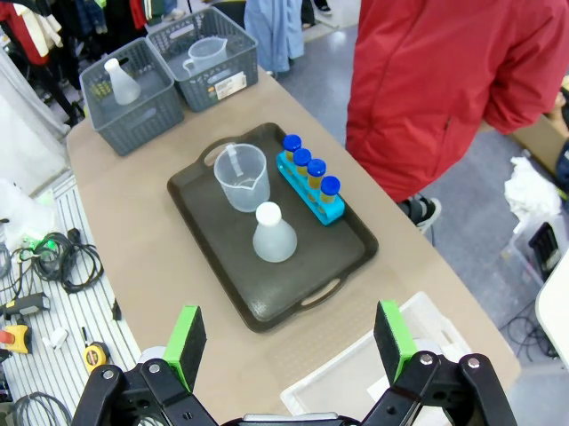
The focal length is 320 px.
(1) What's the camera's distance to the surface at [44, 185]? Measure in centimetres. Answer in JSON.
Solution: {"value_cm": 175.7}
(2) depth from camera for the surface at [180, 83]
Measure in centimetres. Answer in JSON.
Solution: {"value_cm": 68.0}
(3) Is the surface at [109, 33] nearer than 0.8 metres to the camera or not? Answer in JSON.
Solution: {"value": false}
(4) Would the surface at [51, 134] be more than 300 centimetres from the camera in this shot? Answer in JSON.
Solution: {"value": false}
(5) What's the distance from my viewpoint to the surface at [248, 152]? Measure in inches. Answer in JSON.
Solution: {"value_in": 23.7}
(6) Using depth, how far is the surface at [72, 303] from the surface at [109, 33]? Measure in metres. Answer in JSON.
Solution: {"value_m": 1.539}
